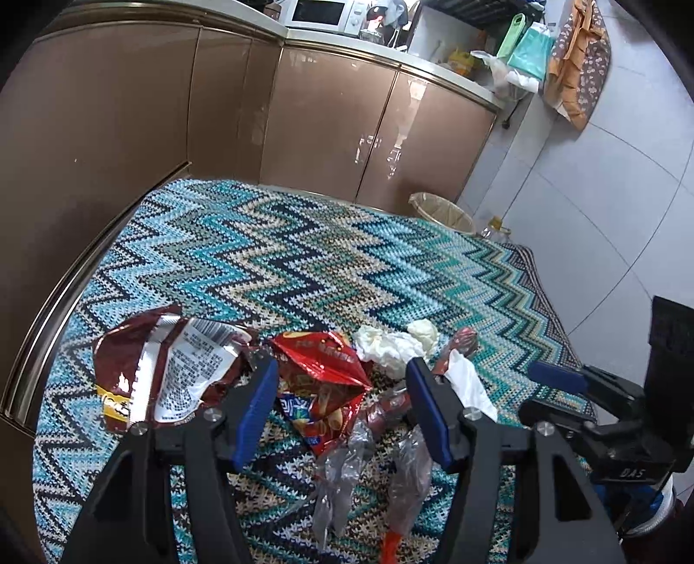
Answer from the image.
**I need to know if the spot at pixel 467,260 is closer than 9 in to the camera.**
No.

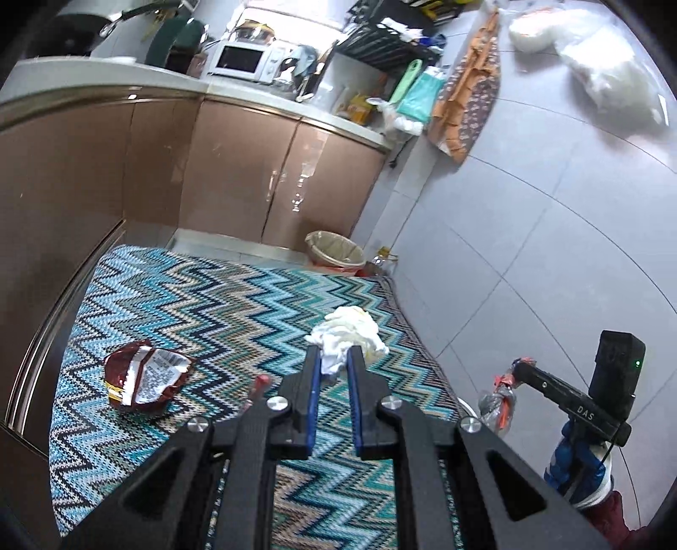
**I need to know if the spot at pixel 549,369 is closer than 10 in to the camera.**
No.

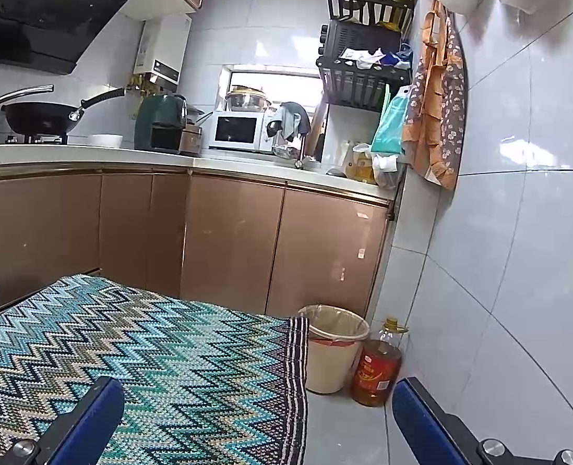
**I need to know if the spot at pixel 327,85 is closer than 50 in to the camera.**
No.

